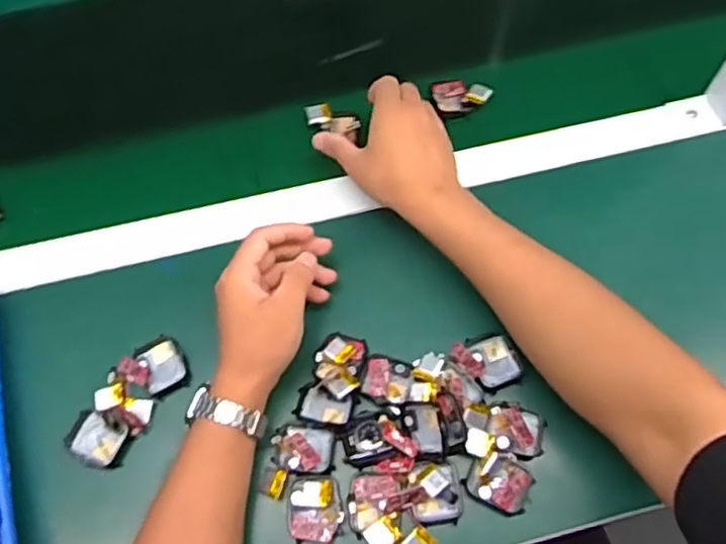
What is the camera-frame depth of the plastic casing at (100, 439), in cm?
51.2
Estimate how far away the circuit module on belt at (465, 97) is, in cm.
64.5
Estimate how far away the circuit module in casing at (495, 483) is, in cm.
48.7
